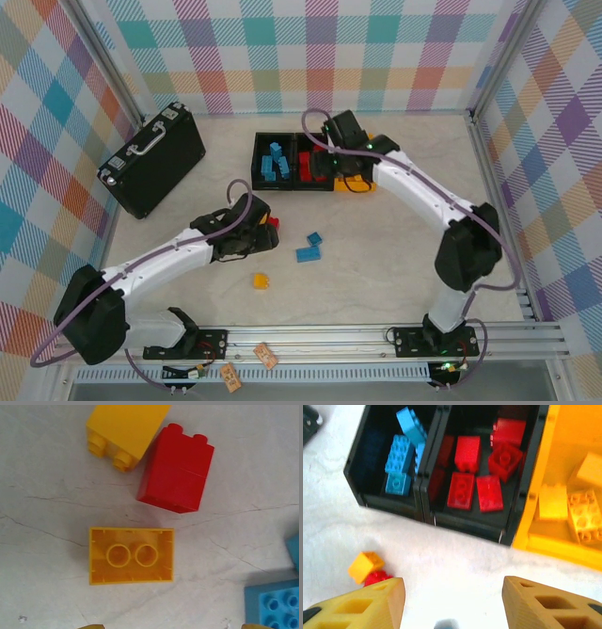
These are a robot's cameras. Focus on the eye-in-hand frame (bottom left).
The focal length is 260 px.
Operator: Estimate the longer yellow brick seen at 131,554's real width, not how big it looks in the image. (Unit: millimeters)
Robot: 31 mm
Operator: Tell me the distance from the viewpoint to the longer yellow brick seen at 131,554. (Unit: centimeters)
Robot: 14.9 cm
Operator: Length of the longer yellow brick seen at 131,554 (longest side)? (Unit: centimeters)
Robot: 4.7 cm
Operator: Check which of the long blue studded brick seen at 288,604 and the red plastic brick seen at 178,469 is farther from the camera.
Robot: the long blue studded brick
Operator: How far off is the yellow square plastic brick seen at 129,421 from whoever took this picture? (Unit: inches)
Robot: 5.2 in
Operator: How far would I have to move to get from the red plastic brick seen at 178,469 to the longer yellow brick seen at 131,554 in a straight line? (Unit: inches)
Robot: 2.1 in
